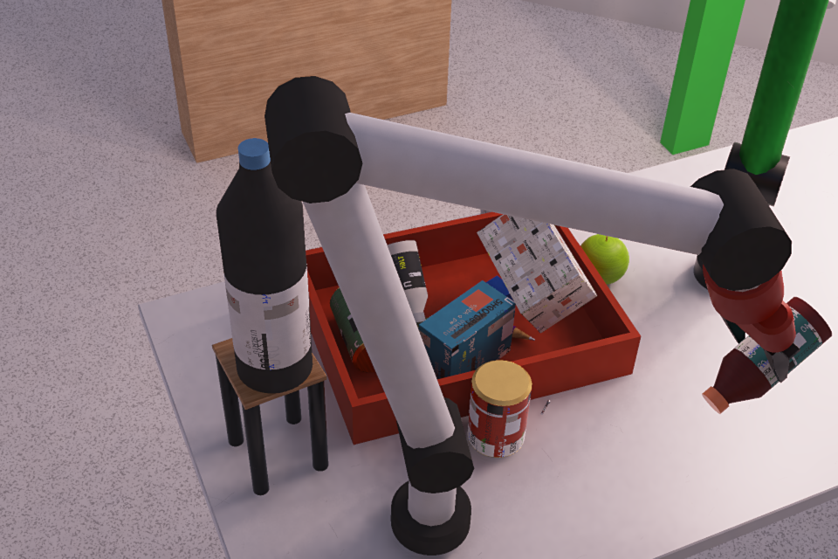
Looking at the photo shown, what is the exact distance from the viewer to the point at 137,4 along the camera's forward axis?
3810mm

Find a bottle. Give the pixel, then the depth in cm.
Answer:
(752, 364), 119.9 cm

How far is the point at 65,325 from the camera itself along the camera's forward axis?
268.2 centimetres

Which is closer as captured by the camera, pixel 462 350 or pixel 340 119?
pixel 340 119

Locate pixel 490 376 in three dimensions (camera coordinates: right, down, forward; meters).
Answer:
(0.088, 0.120, 1.357)

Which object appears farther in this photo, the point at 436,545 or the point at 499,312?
the point at 499,312

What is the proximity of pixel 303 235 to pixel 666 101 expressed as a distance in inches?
99.90

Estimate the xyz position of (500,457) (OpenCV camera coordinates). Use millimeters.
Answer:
(104, 226, 1399)

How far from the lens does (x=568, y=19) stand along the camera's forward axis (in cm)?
380.6

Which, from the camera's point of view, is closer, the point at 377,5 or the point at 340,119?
the point at 340,119

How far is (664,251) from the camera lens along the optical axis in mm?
1701

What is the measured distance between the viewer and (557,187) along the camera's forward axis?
0.92m

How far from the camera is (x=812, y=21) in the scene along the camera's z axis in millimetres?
1320

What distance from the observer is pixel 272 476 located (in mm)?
1375

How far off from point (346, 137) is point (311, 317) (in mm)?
682

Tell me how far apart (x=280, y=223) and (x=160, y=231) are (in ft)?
6.35

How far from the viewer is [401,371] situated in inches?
42.96

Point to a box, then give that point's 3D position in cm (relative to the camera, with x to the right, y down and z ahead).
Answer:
(536,269), at (15.7, -1.3, 147.2)

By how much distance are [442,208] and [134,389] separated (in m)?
0.99
